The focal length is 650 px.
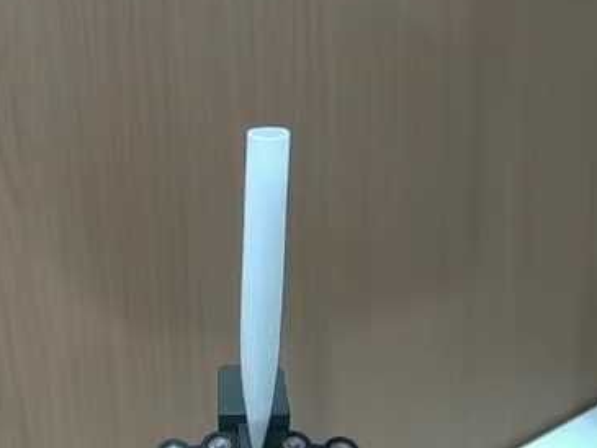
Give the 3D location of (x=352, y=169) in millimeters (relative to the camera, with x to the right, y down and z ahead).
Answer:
(38, -40, 480)

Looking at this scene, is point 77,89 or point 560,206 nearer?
point 77,89

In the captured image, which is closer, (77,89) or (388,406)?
(77,89)

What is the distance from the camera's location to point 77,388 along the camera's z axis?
363 mm

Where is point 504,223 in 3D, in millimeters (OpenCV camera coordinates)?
(187, 0, 615)

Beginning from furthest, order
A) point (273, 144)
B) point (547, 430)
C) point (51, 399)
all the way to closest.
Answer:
point (547, 430), point (51, 399), point (273, 144)

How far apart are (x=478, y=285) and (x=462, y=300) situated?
0.94 inches

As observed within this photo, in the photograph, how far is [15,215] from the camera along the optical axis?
1.072ft

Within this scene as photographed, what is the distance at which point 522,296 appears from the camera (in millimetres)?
659

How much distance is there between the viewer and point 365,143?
48.4 centimetres

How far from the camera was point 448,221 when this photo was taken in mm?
564

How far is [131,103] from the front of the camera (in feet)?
1.187

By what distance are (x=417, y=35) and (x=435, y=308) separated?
0.753 ft

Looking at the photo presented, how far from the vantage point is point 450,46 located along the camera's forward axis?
0.526m

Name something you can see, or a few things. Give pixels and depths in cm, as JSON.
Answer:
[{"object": "straw", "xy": [264, 273], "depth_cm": 15.8}]

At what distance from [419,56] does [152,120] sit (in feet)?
0.755

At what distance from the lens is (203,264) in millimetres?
409

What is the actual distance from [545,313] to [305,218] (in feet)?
1.168
